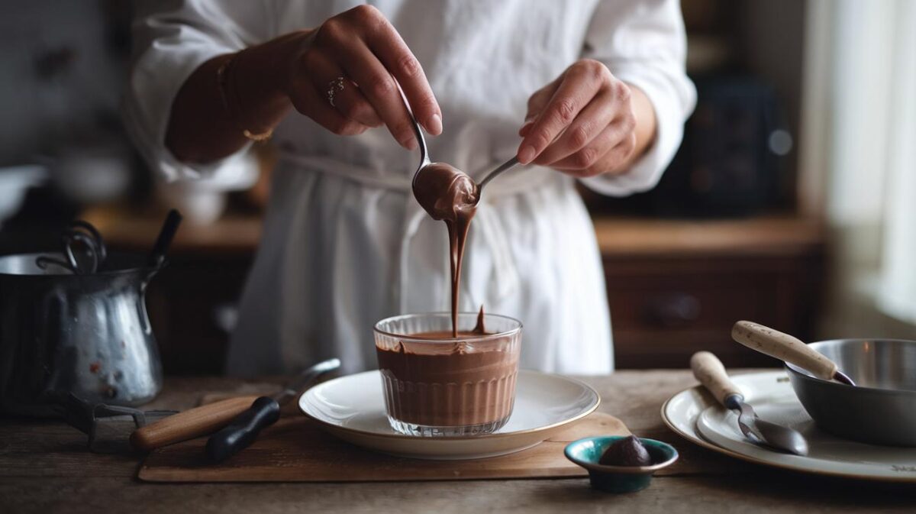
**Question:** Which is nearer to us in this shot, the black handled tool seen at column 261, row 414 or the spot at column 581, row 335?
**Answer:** black handled tool seen at column 261, row 414

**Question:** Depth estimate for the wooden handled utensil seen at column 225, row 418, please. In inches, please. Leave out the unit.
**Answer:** 37.3

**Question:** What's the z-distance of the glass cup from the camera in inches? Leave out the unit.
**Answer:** 35.5

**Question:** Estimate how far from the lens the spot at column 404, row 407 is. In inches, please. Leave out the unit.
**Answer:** 36.0

